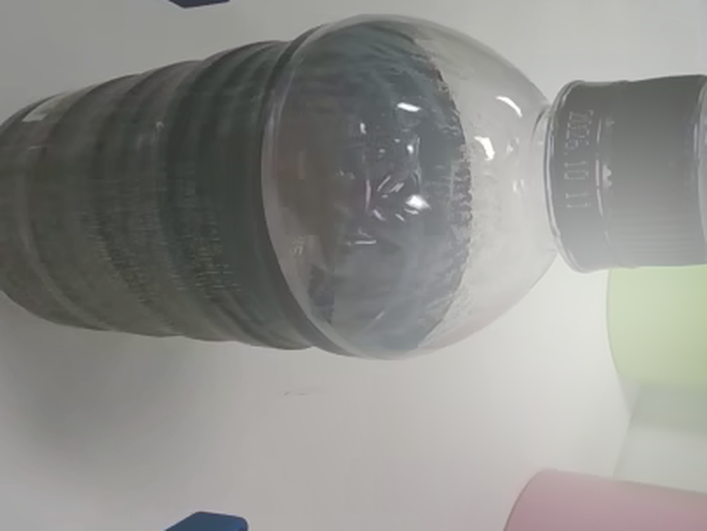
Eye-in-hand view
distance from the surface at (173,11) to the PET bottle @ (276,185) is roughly 153 mm
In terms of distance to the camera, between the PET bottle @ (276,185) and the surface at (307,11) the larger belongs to the surface at (307,11).
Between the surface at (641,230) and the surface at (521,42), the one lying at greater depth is the surface at (521,42).
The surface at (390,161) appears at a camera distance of 113 mm.
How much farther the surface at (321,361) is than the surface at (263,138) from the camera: 184 mm.
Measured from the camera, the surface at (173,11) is 240 mm away.
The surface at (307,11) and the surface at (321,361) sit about 150 mm from each other.
